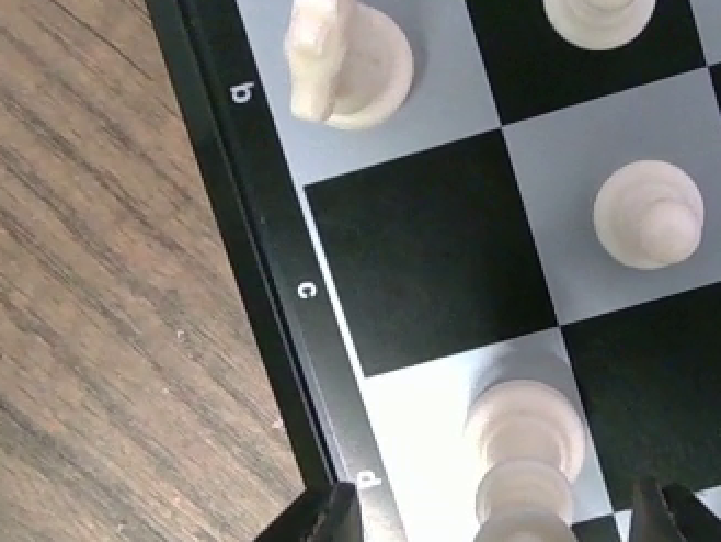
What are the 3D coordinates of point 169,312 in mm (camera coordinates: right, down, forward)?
(-33, 7, 159)

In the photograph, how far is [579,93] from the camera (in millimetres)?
122

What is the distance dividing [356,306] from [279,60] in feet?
0.128

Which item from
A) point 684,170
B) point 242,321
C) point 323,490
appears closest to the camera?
point 323,490

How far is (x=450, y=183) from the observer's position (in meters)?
0.128

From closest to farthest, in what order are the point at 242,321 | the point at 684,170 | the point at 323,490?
the point at 323,490
the point at 684,170
the point at 242,321

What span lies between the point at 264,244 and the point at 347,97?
0.032m

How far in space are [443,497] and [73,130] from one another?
0.293 ft

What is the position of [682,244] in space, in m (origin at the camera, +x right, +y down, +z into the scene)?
(0.040, -0.003, 0.101)

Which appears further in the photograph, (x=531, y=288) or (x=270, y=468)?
(x=270, y=468)

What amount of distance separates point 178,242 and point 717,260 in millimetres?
91

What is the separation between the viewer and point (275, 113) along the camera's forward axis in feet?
0.431

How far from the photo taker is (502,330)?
13.1cm

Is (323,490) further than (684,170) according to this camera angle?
No

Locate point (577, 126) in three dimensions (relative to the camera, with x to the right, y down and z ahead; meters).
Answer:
(0.032, -0.021, 0.123)

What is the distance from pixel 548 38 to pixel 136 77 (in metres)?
0.072

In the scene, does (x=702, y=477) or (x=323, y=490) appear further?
(x=702, y=477)

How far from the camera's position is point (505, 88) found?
0.408 ft

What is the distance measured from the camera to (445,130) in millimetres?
127

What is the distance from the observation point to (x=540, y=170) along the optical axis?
0.411 feet

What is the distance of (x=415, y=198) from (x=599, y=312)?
0.033 m

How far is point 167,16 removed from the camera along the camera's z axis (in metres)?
0.132

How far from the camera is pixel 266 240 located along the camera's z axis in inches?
5.33
